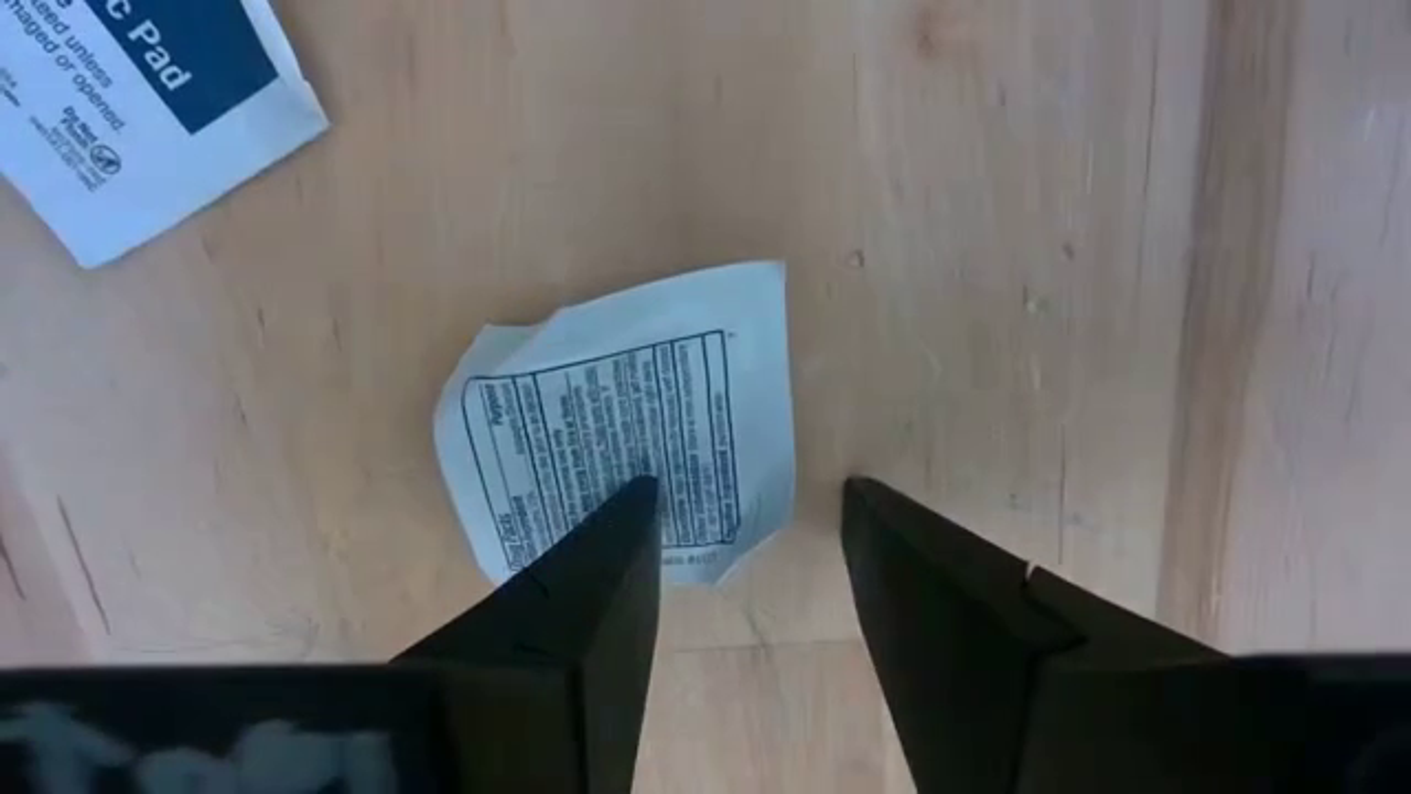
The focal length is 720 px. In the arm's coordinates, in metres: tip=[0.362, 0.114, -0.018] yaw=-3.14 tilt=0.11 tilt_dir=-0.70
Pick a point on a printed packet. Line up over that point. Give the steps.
Printed packet: at (629, 451)
Going straight down, the gripper lands at: (770, 515)
Error right in the image ≈ -0.020 m
Error up in the image ≈ 0.013 m
Image right, in the arm's axes = (cos(yaw), sin(yaw)) = (cos(-3.14), sin(-3.14)) = (-1.000, -0.002)
Image up, in the arm's axes = (-sin(yaw), cos(yaw)) = (0.002, -1.000)
Move = error right * image right + error up * image up = -0.020 * (-1.000, -0.002) + 0.013 * (0.002, -1.000) = (0.020, -0.013) m
Target = tip + move = (0.362, 0.114) + (0.020, -0.013) = (0.382, 0.101) m
Length of the move = sqrt(0.020^2 + (-0.013)^2) = 0.024 m
Lined up before the move (within 0.02 m)? 0.024 >= 0.02, so no
